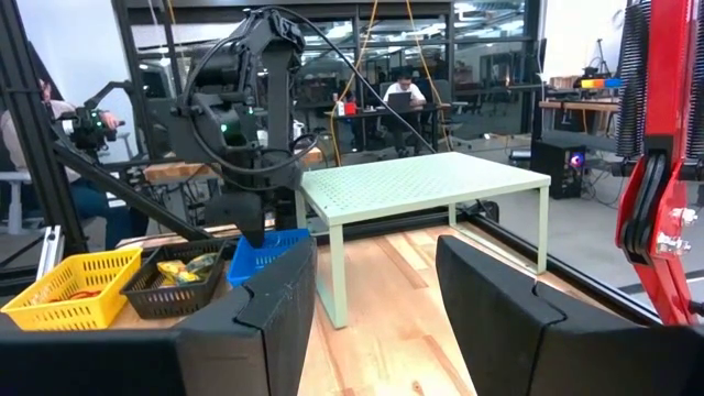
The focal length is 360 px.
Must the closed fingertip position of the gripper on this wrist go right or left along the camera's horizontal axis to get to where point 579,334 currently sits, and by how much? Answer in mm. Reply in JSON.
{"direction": "right", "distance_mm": 25}

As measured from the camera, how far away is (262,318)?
6.2cm

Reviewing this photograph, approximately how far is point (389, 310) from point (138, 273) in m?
0.357

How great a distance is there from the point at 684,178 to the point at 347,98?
3789mm

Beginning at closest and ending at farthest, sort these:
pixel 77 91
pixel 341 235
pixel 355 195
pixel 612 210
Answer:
1. pixel 341 235
2. pixel 355 195
3. pixel 612 210
4. pixel 77 91

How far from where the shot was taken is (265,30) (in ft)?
1.749

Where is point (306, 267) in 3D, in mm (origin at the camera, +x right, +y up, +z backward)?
(-11, -17, -86)

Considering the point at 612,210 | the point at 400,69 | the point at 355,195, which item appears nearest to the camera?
the point at 355,195

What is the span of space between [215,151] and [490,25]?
4.692 meters

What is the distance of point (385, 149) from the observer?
13.499 ft

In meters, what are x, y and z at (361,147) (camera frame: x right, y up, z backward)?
(0.119, 0.535, -4.066)

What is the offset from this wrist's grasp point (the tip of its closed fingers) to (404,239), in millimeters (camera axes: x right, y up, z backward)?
(91, -65, -575)

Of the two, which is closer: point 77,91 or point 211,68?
point 211,68

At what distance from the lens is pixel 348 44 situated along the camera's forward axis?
4.141 m

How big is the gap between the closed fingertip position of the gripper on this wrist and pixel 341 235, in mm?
300

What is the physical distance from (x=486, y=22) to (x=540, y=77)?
3.364ft

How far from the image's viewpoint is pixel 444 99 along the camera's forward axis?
441.5 centimetres

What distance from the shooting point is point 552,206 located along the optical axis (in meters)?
3.091

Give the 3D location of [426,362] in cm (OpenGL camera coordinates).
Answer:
(8.1, -17.9, -38.3)

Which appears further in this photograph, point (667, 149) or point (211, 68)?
point (211, 68)

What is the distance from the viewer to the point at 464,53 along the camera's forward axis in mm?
4341

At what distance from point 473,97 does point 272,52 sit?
4248mm

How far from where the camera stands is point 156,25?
3.499 m

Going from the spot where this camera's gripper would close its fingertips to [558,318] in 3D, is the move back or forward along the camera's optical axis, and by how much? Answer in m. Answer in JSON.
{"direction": "back", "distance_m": 0.048}

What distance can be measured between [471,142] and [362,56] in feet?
5.617

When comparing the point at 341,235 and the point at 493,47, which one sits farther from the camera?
the point at 493,47

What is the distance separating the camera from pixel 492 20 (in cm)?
424.1
